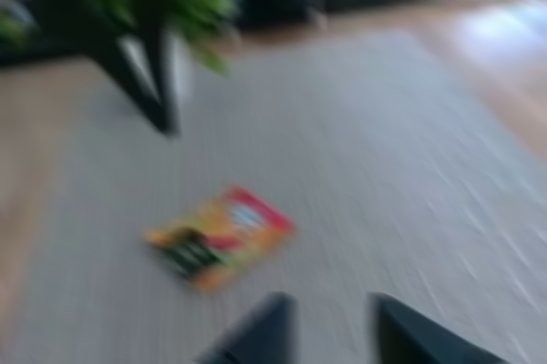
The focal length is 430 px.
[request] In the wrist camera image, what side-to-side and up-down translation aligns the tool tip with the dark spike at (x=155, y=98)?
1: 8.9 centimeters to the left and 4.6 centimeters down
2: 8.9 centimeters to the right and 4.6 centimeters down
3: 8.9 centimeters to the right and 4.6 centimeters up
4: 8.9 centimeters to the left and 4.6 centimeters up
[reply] 4
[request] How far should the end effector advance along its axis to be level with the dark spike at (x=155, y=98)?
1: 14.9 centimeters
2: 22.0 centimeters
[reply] 1
